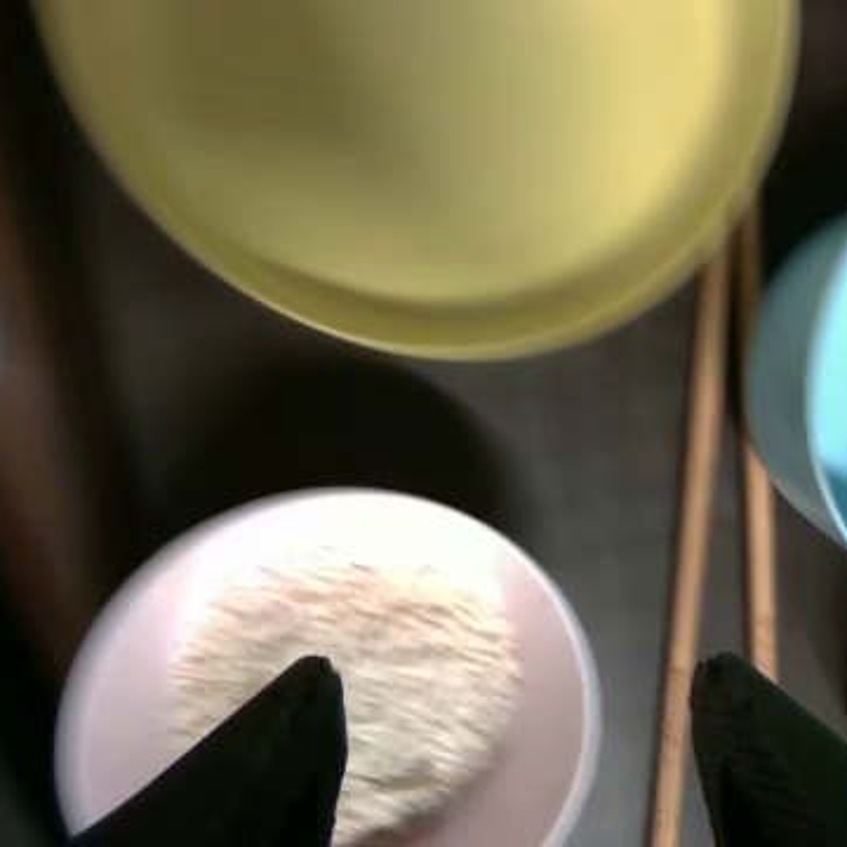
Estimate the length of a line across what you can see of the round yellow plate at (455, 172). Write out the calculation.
Physical size ≈ 16.4 cm
Edges: (121, 179), (756, 179)
Apparent size = 756 − 121 = 635 px
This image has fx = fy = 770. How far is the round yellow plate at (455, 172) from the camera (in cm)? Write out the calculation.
Depth = focal length × physical size ÷ apparent size = 770 × 16.4 ÷ 635 = 19.9 cm
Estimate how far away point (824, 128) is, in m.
0.236
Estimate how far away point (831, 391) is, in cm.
24.6
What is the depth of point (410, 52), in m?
0.206
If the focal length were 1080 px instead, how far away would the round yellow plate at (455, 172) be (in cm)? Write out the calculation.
Depth = focal length × physical size ÷ apparent size = 1080 × 16.4 ÷ 635 = 27.9 cm
